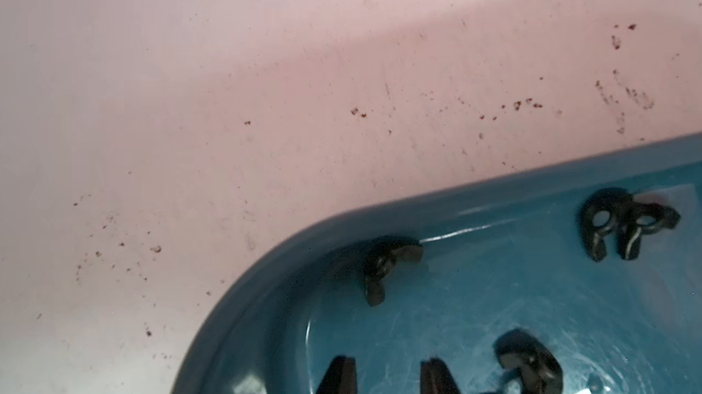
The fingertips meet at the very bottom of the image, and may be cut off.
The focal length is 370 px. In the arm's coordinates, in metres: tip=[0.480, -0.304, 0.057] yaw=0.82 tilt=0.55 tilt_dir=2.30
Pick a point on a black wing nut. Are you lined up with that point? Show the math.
Black wing nut: pixel (522, 380)
Going straight down, the gripper lands at: (381, 326)
Gap right in the picture ≈ 0.052 m
Gap up in the picture ≈ -0.020 m
Picture right, in the arm's axes = (cos(yaw), sin(yaw)) = (cos(0.82), sin(0.82)) = (0.682, 0.731)
Picture up, in the arm's axes = (-sin(yaw), cos(yaw)) = (-0.731, 0.682)
Move = gap right × picture right + gap up × picture up = 0.052 × (0.682, 0.731) + (-0.020) × (-0.731, 0.682) = (0.050, 0.024) m
Goal = tip + move = (0.480, -0.304) + (0.050, 0.024) = (0.530, -0.280) m
Length of the move = √(0.050² + 0.024²) = 0.055 m
Lined up (within 0.02 m)? 0.055 ≥ 0.02, so no
